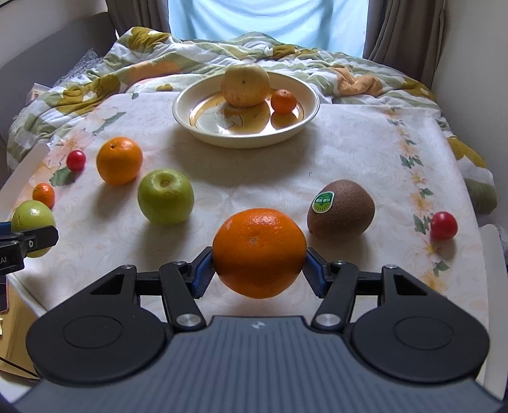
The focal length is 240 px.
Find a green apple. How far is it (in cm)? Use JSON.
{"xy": [165, 196], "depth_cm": 17.7}
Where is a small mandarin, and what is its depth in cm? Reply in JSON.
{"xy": [283, 100], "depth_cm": 28.7}
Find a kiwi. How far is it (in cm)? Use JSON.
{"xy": [341, 209], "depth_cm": 17.0}
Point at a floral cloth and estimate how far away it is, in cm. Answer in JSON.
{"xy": [349, 142], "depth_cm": 27.5}
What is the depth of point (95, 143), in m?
0.292
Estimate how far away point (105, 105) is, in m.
0.368
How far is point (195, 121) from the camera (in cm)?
29.7
